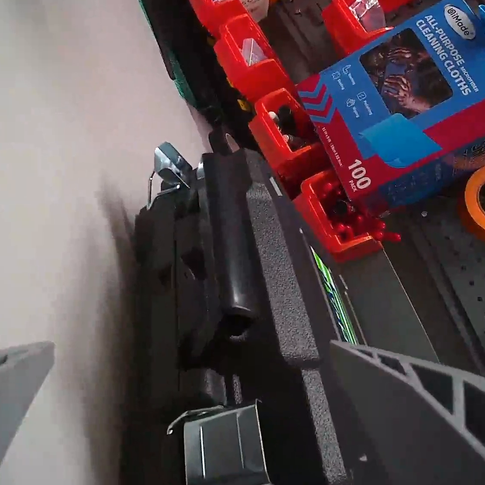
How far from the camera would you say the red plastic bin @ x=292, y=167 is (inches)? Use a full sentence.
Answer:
The z-distance from the camera to the red plastic bin @ x=292, y=167 is 22.1 in.
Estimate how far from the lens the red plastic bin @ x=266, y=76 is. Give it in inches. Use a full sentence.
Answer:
The red plastic bin @ x=266, y=76 lies at roughly 24.6 in from the camera.
